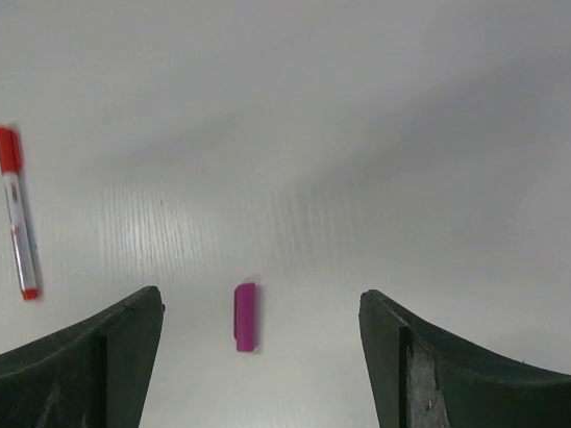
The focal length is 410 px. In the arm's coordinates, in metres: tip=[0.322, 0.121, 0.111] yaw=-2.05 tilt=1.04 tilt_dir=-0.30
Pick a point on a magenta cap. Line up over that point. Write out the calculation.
Magenta cap: at (246, 291)
Where the gripper would land: (320, 295)
Offset right in the image: about -0.045 m
Offset up in the image: about 0.002 m
Image right, in the arm's axes = (cos(yaw), sin(yaw)) = (cos(-2.05), sin(-2.05)) = (-0.461, -0.887)
Image up, in the arm's axes = (-sin(yaw), cos(yaw)) = (0.887, -0.461)
Move = offset right * image right + offset up * image up = -0.045 * (-0.461, -0.887) + 0.002 * (0.887, -0.461) = (0.023, 0.039) m
Goal = tip + move = (0.322, 0.121) + (0.023, 0.039) = (0.345, 0.160) m
Distance to move = sqrt(0.023^2 + 0.039^2) = 0.045 m
Lined up to begin with (within 0.02 m)? 0.045 >= 0.02, so no
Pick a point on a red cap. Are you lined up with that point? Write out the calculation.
Red cap: at (8, 145)
Where the gripper would land: (320, 295)
Offset right in the image: about -0.243 m
Offset up in the image: about 0.117 m
Image right, in the arm's axes = (cos(yaw), sin(yaw)) = (cos(-2.05), sin(-2.05)) = (-0.461, -0.887)
Image up, in the arm's axes = (-sin(yaw), cos(yaw)) = (0.887, -0.461)
Move = offset right * image right + offset up * image up = -0.243 * (-0.461, -0.887) + 0.117 * (0.887, -0.461) = (0.216, 0.162) m
Goal = tip + move = (0.322, 0.121) + (0.216, 0.162) = (0.538, 0.283) m
Distance to move = sqrt(0.216^2 + 0.162^2) = 0.270 m
Lined up (within 0.02 m)? 0.270 >= 0.02, so no
